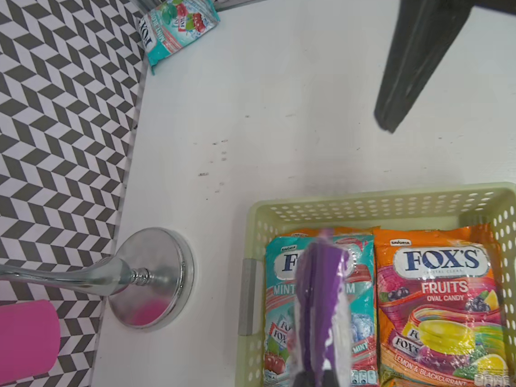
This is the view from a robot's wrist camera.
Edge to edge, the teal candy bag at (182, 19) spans 0.090 m.
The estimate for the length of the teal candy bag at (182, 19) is 0.143 m.
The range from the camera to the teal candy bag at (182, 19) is 0.541 m.
